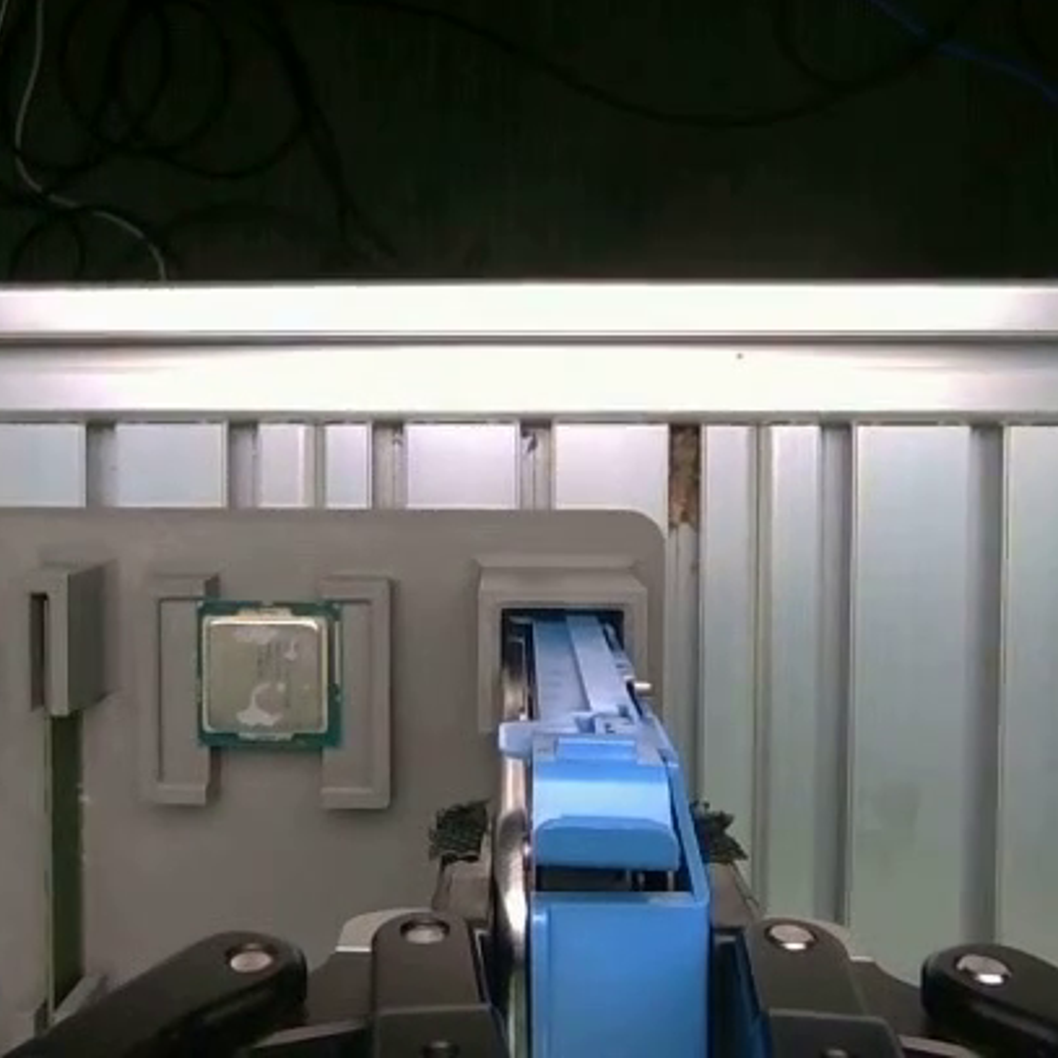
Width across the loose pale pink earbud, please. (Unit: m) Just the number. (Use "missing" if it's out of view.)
missing
How wide must the gripper open to fit around the chip? (Unit: m) Just the number. (Use "missing" if it's out of view.)
0.037
